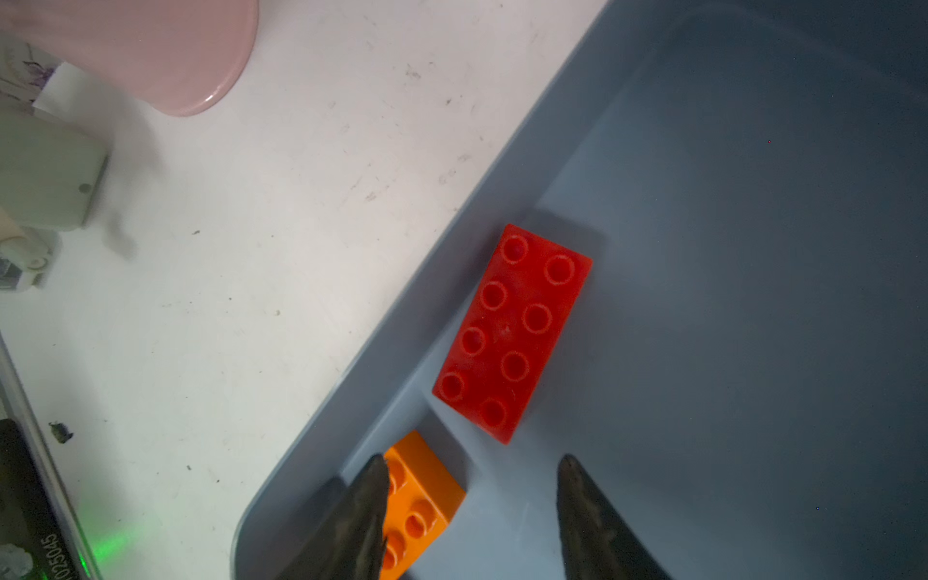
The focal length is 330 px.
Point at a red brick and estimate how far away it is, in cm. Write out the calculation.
Position in the image: (513, 331)
Endpoints: (469, 420), (551, 241)
Size in the image = √((551 − 469)² + (420 − 241)²) = 197 px
Physical size ≈ 6.4 cm
Distance = focal length × physical size / size in the image = 330 × 6.4 / 197 = 10.7 cm
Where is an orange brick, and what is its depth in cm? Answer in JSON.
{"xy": [427, 497], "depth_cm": 11.5}
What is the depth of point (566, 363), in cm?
12.5
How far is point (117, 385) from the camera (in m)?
0.185
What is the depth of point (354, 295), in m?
0.149
